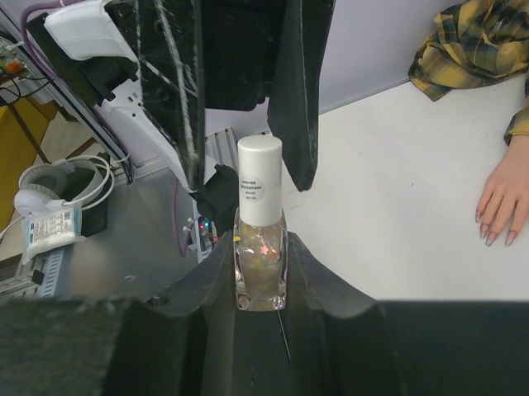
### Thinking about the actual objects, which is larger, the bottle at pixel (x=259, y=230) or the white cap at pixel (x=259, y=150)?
bottle

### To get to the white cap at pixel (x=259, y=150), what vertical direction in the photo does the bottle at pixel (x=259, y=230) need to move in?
up

